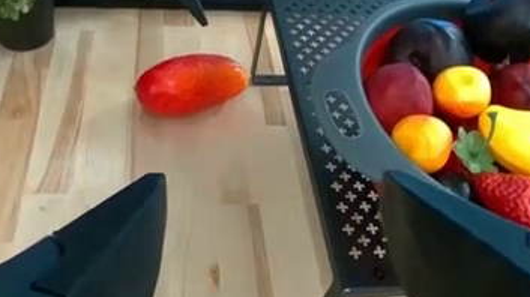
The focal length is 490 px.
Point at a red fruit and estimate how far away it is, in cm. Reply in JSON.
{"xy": [198, 80], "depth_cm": 50.7}
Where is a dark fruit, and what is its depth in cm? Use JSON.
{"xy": [512, 15], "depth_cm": 30.2}
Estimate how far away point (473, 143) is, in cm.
26.0
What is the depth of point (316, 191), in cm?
33.0
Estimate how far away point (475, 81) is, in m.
0.27
